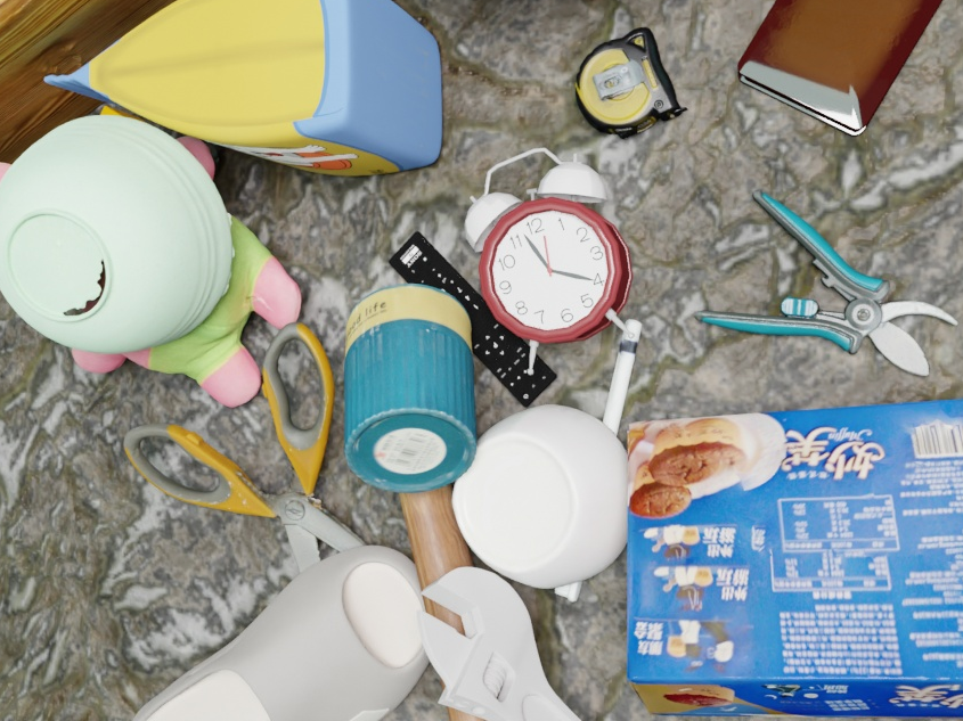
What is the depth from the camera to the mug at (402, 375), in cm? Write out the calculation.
Edges: (406, 283), (410, 492)
Actual size across the view ≈ 13.2 cm
Apparent size = √((410 − 406)² + (492 − 283)²) = 209 px
Focal length ≈ 1050 px
Depth = focal length × actual size ÷ apparent size = 1050 × 13.2 ÷ 209 = 66.3 cm
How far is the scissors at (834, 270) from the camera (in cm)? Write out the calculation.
Edges: (696, 314), (955, 322)
Actual size across the view ≈ 15.7 cm
Apparent size = √((955 − 696)² + (322 − 314)²) = 259 px
Depth = focal length × actual size ÷ apparent size = 1050 × 15.7 ÷ 259 = 63.6 cm
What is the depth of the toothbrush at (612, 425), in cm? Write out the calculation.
Edges: (634, 318), (566, 599)
Actual size across the view ≈ 18.7 cm
Apparent size = √((634 − 566)² + (599 − 318)²) = 289 px
Depth = focal length × actual size ÷ apparent size = 1050 × 18.7 ÷ 289 = 67.9 cm
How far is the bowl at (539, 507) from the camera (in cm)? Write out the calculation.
Edges: (542, 405), (542, 588)
Actual size across the view ≈ 11.4 cm
Apparent size = 588 − 405 = 183 px
Depth = focal length × actual size ÷ apparent size = 1050 × 11.4 ÷ 183 = 65.4 cm
